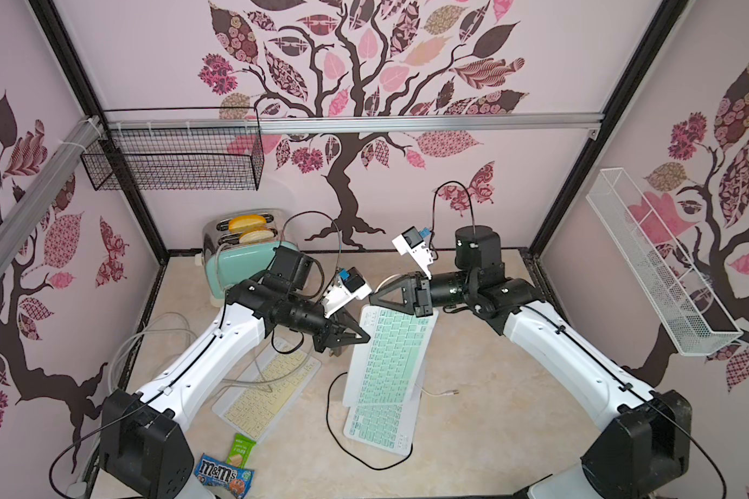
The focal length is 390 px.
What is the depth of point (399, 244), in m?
0.661
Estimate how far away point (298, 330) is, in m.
0.671
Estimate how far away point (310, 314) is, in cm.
66.3
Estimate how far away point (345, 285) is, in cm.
65.7
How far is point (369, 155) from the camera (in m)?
1.035
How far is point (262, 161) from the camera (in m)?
0.977
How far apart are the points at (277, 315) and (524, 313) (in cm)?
35.1
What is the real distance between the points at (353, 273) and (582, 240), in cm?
79.2
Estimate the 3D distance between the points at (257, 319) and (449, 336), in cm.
65.0
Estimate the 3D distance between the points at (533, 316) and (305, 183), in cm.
73.2
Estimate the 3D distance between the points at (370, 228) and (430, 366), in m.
0.465
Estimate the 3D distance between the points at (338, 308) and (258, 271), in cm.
14.6
